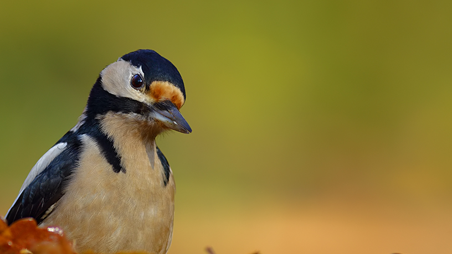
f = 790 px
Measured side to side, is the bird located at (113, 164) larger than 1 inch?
Yes

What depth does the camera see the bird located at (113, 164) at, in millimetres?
About 375 millimetres

